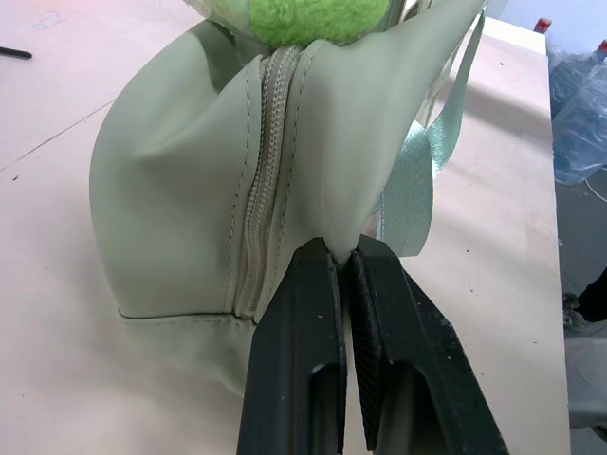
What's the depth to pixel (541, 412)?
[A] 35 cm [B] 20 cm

[B]

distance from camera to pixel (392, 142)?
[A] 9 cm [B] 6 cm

[A]

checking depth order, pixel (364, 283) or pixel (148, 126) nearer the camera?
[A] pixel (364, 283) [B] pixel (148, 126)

[A]

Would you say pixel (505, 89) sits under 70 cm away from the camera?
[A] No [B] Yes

[B]

